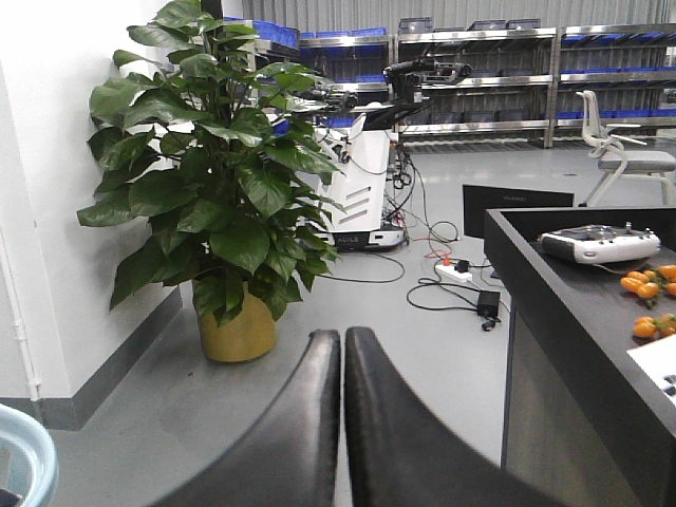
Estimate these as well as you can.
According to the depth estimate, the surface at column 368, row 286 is 2.69 metres from the camera.
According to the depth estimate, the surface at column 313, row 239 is 1.93 metres from the camera.
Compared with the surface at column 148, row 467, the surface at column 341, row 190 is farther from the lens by 1.64 metres.
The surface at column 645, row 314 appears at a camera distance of 0.79 metres.
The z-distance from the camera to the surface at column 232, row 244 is 1.62 metres.
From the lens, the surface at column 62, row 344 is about 1.57 metres away.
